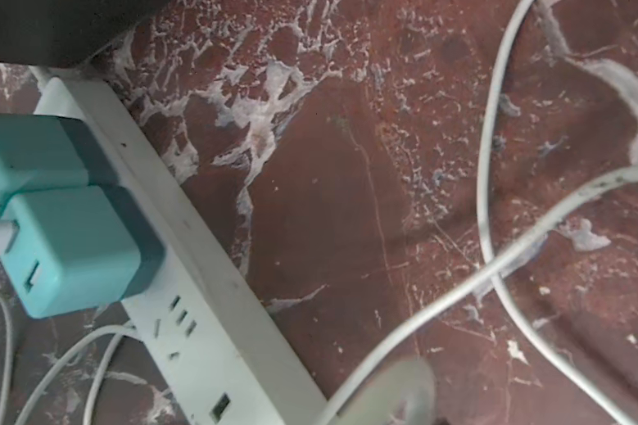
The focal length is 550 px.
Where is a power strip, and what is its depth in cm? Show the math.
Pixel: (246, 395)
Edges: (126, 310), (227, 254)
Size in the image = √((227 − 126)² + (310 − 254)²) = 115 px
True size ≈ 4.7 cm
Distance = focal length × true size ÷ size in the image = 550 × 4.7 ÷ 115 = 22.5 cm
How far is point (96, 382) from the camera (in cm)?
28.7
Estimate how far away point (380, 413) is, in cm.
8.3
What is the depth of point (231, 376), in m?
0.211
